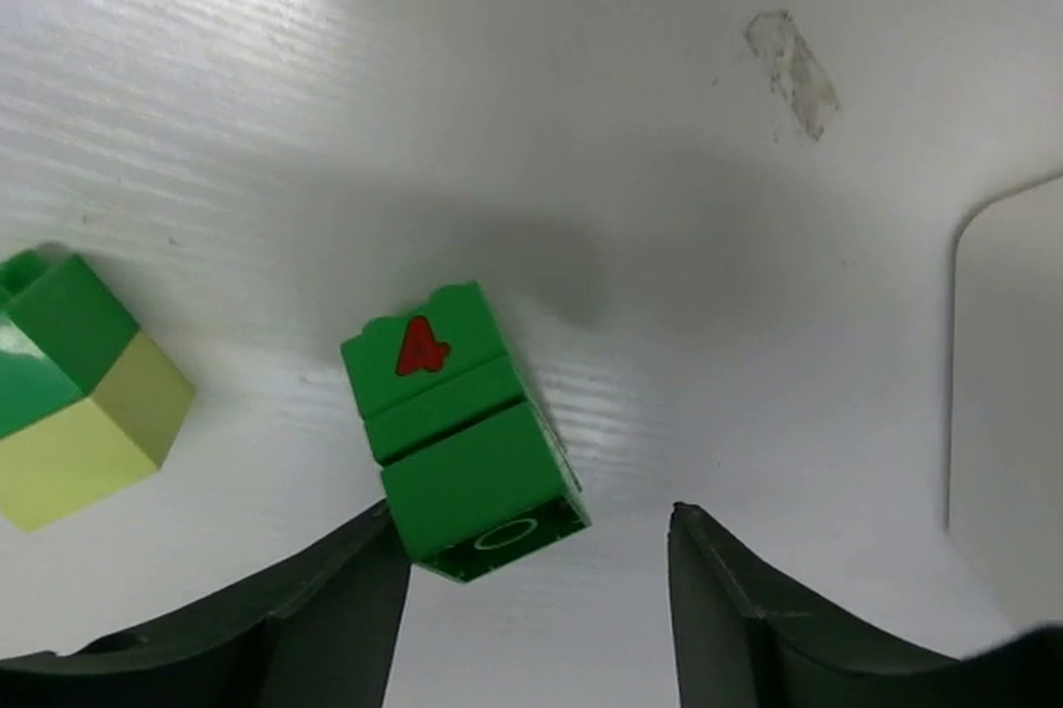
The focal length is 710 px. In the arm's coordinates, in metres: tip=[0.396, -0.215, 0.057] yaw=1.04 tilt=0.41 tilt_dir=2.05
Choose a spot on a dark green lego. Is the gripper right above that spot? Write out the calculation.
Dark green lego: pixel (54, 328)
Where the gripper would land: (527, 517)
Gap right in the image ~ -0.083 m
Gap up in the image ~ 0.043 m
Image right, in the arm's axes = (cos(yaw), sin(yaw)) = (cos(1.04), sin(1.04)) = (0.506, 0.862)
Image up, in the arm's axes = (-sin(yaw), cos(yaw)) = (-0.862, 0.506)
Move = gap right * image right + gap up * image up = -0.083 * (0.506, 0.862) + 0.043 * (-0.862, 0.506) = (-0.079, -0.050) m
New position = tip + move = (0.396, -0.215) + (-0.079, -0.050) = (0.317, -0.265) m
Length of the move = sqrt((-0.079)**2 + (-0.050)**2) = 0.093 m
Lined up (within 0.02 m)? 0.093 >= 0.02, so no
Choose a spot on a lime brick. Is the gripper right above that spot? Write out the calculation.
Lime brick: pixel (98, 445)
Where the gripper would land: (527, 517)
Gap right in the image ~ -0.081 m
Gap up in the image ~ 0.021 m
Image right, in the arm's axes = (cos(yaw), sin(yaw)) = (cos(1.04), sin(1.04)) = (0.506, 0.862)
Image up, in the arm's axes = (-sin(yaw), cos(yaw)) = (-0.862, 0.506)
Move = gap right * image right + gap up * image up = -0.081 * (0.506, 0.862) + 0.021 * (-0.862, 0.506) = (-0.059, -0.059) m
New position = tip + move = (0.396, -0.215) + (-0.059, -0.059) = (0.337, -0.274) m
Length of the move = sqrt((-0.059)**2 + (-0.059)**2) = 0.083 m
Lined up (within 0.02 m)? 0.083 >= 0.02, so no
